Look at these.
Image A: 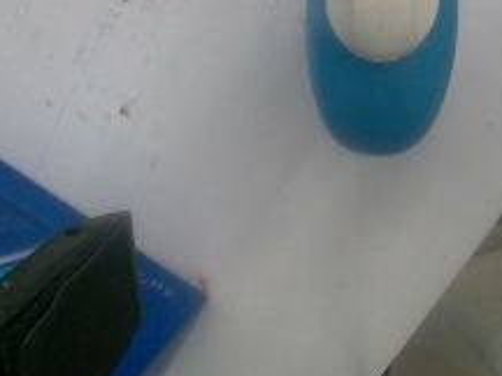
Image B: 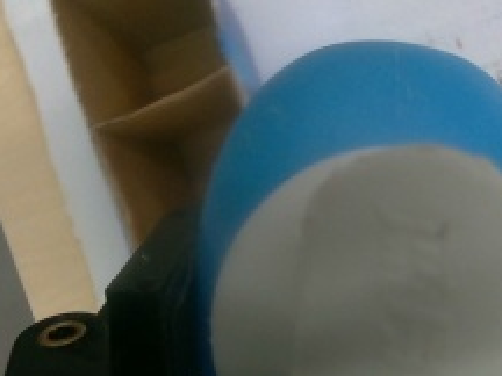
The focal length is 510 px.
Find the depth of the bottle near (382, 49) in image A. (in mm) Roughly 147 millimetres
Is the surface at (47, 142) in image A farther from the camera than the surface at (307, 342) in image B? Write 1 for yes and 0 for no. 1
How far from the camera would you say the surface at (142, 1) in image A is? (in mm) Roughly 354 millimetres
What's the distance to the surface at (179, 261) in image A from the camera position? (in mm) Roughly 377 millimetres
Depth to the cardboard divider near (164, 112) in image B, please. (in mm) Roughly 347 millimetres
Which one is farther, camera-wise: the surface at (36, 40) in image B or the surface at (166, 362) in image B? The surface at (36, 40) in image B
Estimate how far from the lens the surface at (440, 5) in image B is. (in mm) Roughly 443 millimetres
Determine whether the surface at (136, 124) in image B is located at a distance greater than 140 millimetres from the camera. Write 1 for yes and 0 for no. 1
